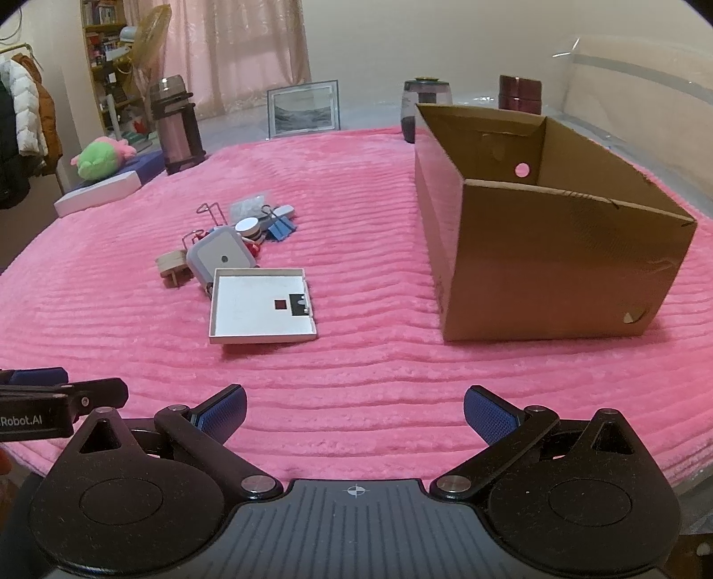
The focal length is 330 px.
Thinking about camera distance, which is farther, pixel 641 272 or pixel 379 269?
pixel 379 269

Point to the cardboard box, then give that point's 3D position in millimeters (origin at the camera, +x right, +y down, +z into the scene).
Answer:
(557, 250), at (131, -37, 186)

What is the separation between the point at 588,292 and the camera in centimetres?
20.5

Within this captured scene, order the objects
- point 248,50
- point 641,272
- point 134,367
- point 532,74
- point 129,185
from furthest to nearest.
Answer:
1. point 248,50
2. point 532,74
3. point 129,185
4. point 134,367
5. point 641,272

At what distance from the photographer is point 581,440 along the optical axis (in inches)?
2.49

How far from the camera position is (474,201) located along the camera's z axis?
0.174 m

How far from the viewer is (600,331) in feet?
0.756

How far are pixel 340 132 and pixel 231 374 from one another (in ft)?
2.411

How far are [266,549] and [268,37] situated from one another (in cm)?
240.7

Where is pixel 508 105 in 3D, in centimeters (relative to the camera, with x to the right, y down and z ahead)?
(36.8, -48.7, 63.6)

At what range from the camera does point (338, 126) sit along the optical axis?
2.789 feet

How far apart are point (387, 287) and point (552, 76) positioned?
1.615 meters

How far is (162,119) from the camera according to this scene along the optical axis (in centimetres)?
67.4

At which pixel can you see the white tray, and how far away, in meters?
(262, 312), 0.283 meters

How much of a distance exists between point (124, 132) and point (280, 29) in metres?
1.253

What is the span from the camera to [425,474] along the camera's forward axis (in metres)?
0.178

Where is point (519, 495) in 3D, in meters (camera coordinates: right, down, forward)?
(0.031, 0.035, 0.050)

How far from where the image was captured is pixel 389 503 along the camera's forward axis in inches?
2.08

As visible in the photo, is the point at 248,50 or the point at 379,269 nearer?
the point at 379,269
